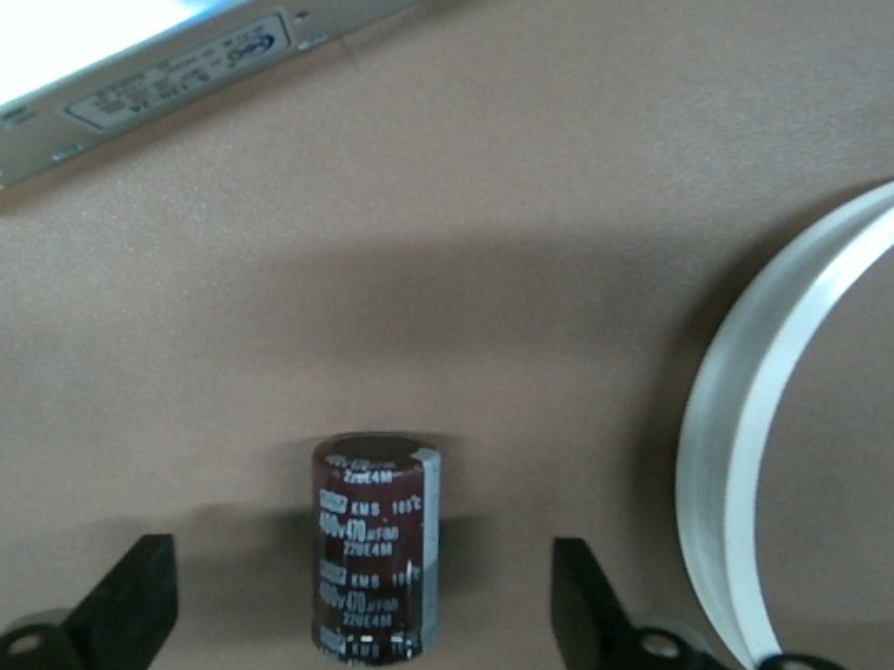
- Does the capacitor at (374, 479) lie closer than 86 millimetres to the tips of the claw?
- Yes.
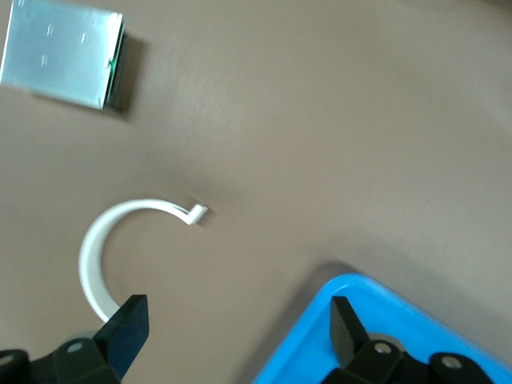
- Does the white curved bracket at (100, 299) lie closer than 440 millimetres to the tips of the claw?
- Yes.
